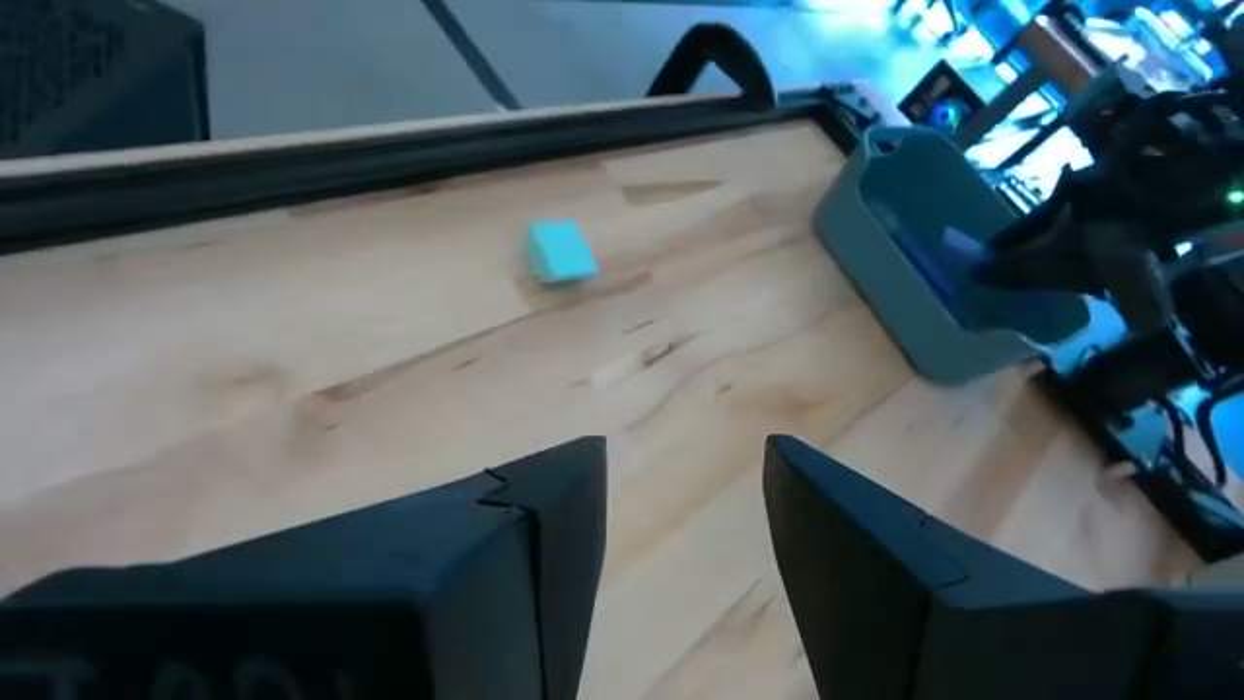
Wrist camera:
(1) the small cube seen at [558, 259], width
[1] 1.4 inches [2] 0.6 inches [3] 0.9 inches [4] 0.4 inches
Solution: [1] 1.4 inches
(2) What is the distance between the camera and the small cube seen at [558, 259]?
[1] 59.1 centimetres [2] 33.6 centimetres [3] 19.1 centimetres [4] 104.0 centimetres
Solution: [2] 33.6 centimetres
